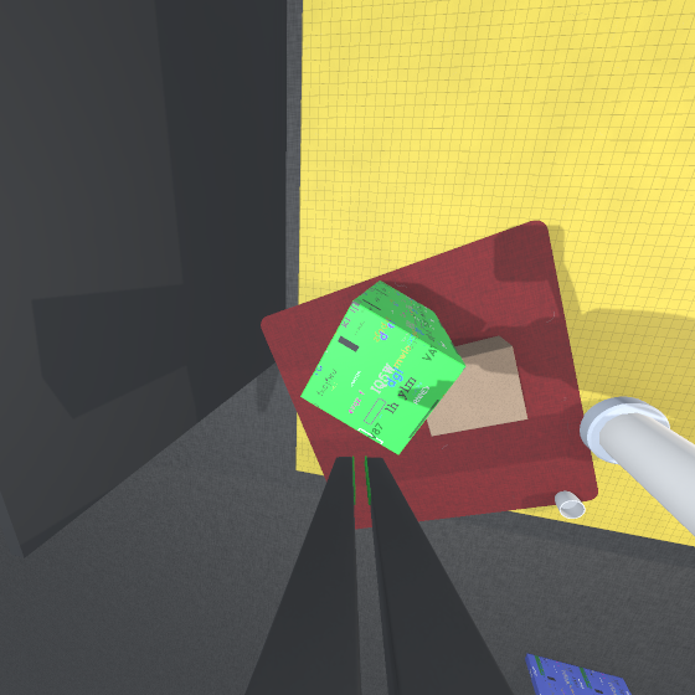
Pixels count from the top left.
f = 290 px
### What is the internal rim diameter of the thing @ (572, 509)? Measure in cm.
3.0

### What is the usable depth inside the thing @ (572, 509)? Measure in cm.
1.5

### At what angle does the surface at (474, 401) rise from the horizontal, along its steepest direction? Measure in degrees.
0

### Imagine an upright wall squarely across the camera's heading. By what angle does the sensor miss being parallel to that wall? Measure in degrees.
70

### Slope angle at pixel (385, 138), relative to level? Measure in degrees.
0

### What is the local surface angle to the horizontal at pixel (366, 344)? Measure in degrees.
0

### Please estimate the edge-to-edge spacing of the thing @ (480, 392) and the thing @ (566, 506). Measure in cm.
16.2

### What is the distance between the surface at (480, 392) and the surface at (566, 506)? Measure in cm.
25.0

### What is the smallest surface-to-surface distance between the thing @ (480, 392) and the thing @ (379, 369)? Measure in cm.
0.9

